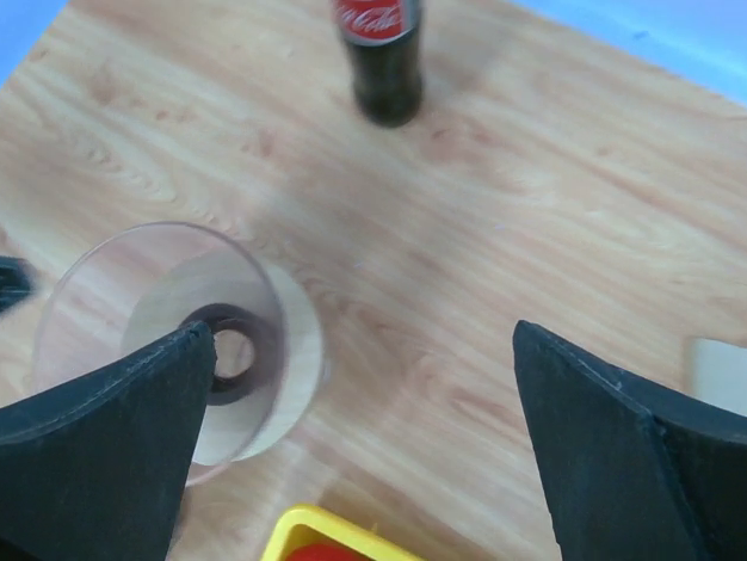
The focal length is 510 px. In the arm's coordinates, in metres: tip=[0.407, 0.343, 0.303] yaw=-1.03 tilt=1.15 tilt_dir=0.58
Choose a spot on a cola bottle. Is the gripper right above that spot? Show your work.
Cola bottle: at (376, 11)
Going straight down, the gripper lands at: (393, 384)
Gap right in the image ≈ 0.002 m
Gap up in the image ≈ 0.219 m
Image right, in the arm's axes = (cos(yaw), sin(yaw)) = (cos(-1.03), sin(-1.03)) = (0.515, -0.857)
Image up, in the arm's axes = (-sin(yaw), cos(yaw)) = (0.857, 0.515)
Move = gap right × image right + gap up × image up = 0.002 × (0.515, -0.857) + 0.219 × (0.857, 0.515) = (0.189, 0.111) m
Target = tip + move = (0.407, 0.343) + (0.189, 0.111) = (0.596, 0.454) m
Distance to move = √(0.189² + 0.111²) = 0.219 m
Lined up (within 0.02 m)? 0.219 ≥ 0.02, so no
